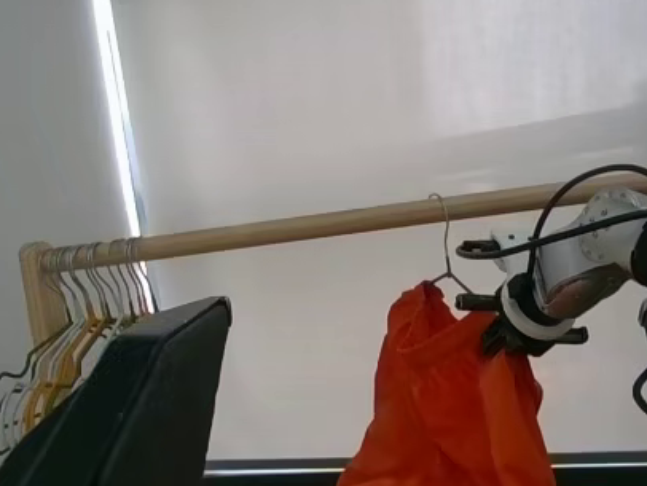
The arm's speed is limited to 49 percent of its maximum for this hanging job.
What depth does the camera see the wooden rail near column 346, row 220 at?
0.724 m

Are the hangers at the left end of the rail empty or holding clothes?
They look empty.

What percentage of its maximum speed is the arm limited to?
The arm is limited to 49 percent of its maximum speed.

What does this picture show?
A robot arm is at an orange-red garment that hangs from a wooden clothes rail.

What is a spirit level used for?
A spirit level is used to check whether a surface is perfectly horizontal or vertical.

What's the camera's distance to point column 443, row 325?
0.695 m

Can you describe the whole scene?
A wooden rail runs across the view in front of a pale, blind-like backdrop, with a bunch of hangers at its left end. Toward the right, a white and black robot arm reaches to an orange-red garment on a hanger. A dark, blocky object fills part of the lower left foreground.

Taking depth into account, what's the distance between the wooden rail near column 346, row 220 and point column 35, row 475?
0.665 m

